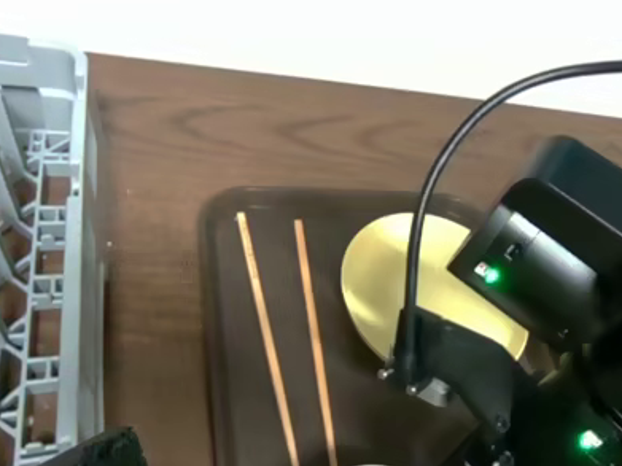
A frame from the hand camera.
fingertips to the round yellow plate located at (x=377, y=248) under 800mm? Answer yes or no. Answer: yes
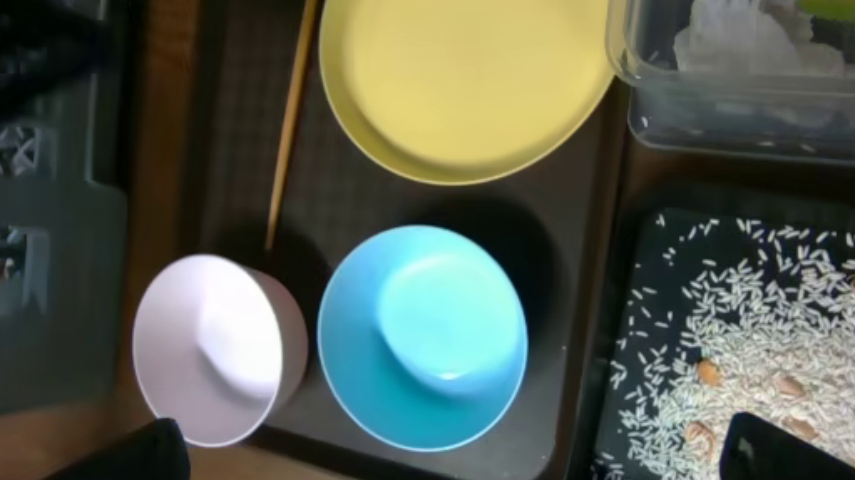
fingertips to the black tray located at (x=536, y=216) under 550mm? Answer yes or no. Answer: yes
